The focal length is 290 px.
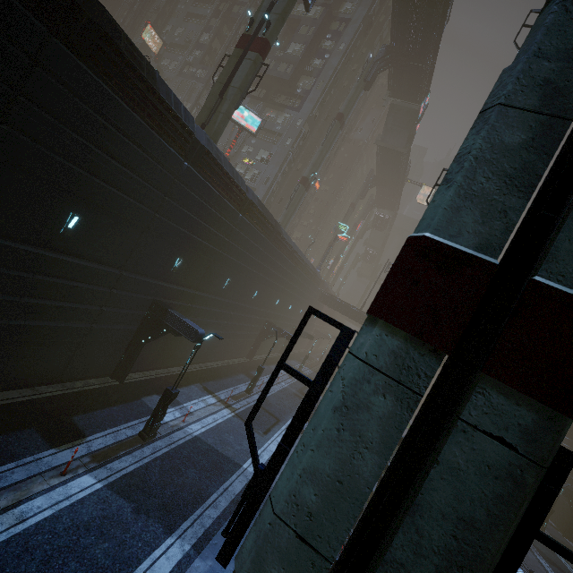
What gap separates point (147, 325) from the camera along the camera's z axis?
51.4 ft

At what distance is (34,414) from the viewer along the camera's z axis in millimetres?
11094

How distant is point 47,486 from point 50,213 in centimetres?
885

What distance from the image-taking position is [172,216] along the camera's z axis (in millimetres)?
14320

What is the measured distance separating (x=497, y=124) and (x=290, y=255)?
2792cm

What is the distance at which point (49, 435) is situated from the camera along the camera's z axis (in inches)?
416

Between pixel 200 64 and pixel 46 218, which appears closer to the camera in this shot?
pixel 46 218

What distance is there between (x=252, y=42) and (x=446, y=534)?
24075 millimetres

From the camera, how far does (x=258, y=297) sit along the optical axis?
2848 cm

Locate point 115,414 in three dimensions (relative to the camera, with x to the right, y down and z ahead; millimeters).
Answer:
(-7944, 5984, 13344)

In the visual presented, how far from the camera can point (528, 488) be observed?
268 centimetres

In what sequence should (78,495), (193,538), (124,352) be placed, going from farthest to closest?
(124,352), (193,538), (78,495)

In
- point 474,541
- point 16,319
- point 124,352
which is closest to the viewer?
point 474,541

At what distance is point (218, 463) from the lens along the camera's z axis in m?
13.9

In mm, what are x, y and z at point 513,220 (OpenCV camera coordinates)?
(2459, -713, 3104)

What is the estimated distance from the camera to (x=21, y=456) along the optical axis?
934 cm

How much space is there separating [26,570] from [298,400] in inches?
916

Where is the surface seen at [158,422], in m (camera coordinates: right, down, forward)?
(-5.78, 6.14, 12.97)

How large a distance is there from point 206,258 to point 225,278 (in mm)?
3383

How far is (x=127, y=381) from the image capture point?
1630 centimetres

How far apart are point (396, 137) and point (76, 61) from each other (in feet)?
157

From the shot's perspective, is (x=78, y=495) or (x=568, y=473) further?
(x=78, y=495)

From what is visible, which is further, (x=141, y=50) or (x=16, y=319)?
(x=141, y=50)
